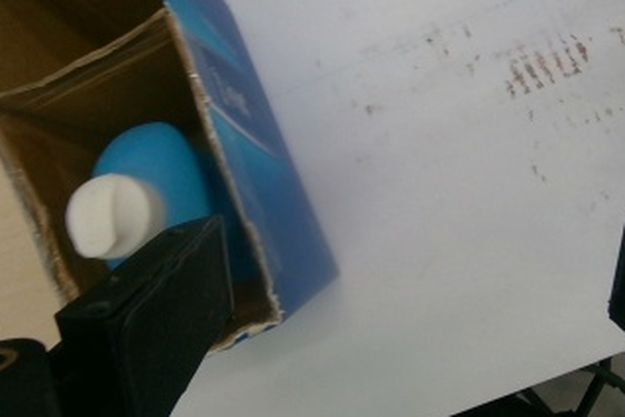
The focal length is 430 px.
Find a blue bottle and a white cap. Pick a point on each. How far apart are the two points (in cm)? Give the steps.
Blue bottle: at (158, 178), depth ≈ 18.8 cm
White cap: at (113, 213), depth ≈ 15.5 cm
Offset in the image plane ≈ 1.5 cm
Depth offset = 18.8 − 15.5 = 3.3 cm
Distance = √(offset in the image plane² + depth offset²) = √(1.5² + 3.3²) = 3.6 cm
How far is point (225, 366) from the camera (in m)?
0.360
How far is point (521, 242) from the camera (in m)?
0.349
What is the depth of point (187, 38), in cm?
20.2
